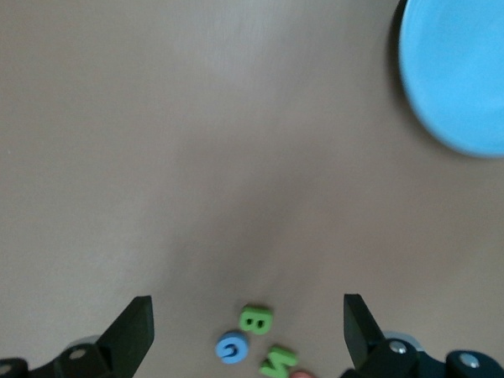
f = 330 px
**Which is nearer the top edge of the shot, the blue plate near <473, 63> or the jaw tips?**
the blue plate near <473, 63>

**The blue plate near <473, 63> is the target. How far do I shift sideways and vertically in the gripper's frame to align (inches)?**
right: 7.7 inches and up: 6.0 inches

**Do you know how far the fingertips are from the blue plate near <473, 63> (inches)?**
11.2 inches

